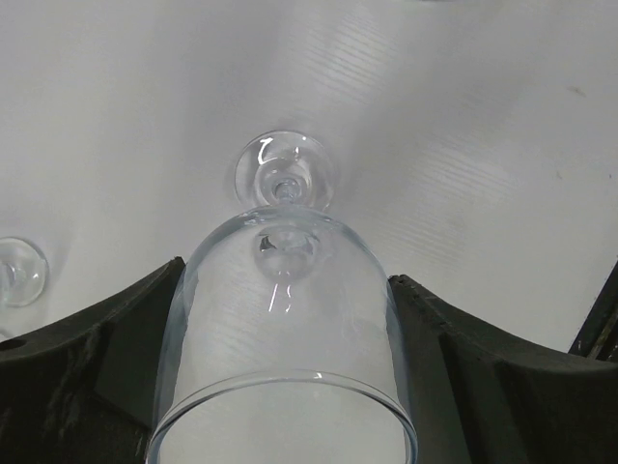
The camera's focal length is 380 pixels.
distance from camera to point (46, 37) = 28.3 centimeters
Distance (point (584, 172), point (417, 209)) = 12.7 centimeters
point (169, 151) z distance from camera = 28.7 centimeters
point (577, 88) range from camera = 27.4 centimeters
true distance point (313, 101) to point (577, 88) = 19.4 centimeters
